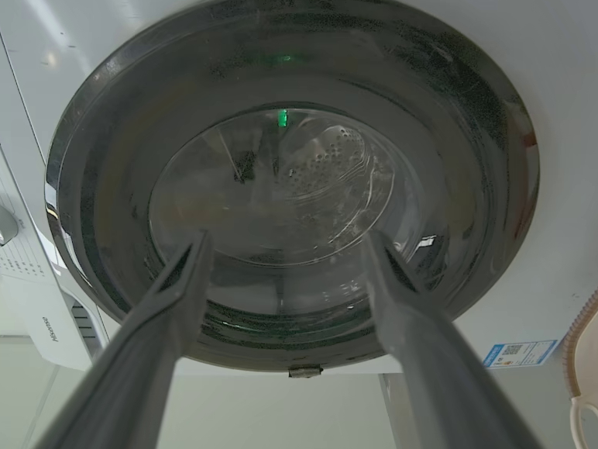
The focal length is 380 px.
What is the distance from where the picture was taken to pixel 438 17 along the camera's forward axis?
12.80 inches

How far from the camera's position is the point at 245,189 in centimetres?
45.0

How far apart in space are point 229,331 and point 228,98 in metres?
0.331

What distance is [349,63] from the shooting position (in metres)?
0.296

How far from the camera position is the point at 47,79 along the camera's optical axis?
0.341m

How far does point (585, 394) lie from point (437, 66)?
43.7 centimetres

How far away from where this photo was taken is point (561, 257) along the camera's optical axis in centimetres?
51.4

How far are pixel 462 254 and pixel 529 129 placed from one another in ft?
0.491

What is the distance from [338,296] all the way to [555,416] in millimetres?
462

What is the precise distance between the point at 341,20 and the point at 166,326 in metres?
0.264

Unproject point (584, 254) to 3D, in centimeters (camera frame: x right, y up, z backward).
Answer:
(37.7, -4.0, -51.8)

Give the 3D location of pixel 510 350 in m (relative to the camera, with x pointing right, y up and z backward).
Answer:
(0.338, -0.202, -0.628)

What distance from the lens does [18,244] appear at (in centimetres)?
45.4

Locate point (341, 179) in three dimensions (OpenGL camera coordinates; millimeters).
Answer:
(50, 54, -463)

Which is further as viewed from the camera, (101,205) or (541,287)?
(541,287)

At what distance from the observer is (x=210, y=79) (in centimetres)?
29.7

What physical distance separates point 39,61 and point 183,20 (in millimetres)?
158

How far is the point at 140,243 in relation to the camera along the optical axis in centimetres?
41.3

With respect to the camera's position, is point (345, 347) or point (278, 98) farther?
point (345, 347)

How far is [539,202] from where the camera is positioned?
45.5 centimetres

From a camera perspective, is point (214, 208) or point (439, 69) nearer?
point (439, 69)
